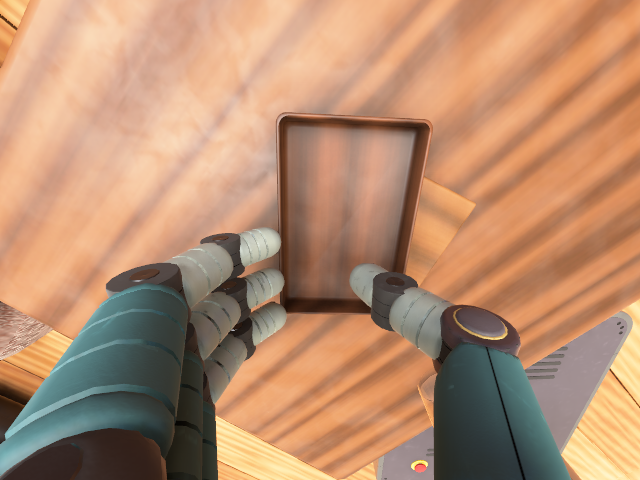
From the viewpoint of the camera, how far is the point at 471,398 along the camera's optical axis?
8.3 centimetres

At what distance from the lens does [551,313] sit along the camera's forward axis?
0.28 meters

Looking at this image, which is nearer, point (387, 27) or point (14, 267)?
point (387, 27)

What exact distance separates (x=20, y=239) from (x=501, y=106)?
0.47 meters

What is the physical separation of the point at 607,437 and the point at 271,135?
1.99 metres

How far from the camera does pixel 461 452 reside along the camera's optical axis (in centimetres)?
7.1

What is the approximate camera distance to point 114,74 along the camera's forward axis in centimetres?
18.1

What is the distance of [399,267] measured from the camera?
0.734 ft

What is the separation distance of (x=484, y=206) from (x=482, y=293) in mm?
105

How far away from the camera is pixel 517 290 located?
10.39 inches

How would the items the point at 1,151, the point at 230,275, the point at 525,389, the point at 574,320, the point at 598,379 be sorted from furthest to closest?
the point at 598,379, the point at 574,320, the point at 1,151, the point at 230,275, the point at 525,389

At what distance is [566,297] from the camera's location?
269 millimetres

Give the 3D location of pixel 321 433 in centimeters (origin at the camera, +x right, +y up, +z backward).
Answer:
(0.2, -29.4, -34.4)

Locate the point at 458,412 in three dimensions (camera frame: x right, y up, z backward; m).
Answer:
(0.050, -0.062, -0.081)

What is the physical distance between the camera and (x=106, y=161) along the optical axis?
20.4cm

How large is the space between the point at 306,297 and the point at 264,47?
227mm

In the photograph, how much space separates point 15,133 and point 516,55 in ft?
1.40

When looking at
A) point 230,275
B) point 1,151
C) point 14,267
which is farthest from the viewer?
point 14,267

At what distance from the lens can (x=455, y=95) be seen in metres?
0.19

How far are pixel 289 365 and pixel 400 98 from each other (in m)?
0.32

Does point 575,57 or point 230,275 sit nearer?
point 230,275

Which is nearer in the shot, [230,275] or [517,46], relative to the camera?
[230,275]

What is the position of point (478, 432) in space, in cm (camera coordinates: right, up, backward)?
(5.1, -6.2, -7.3)
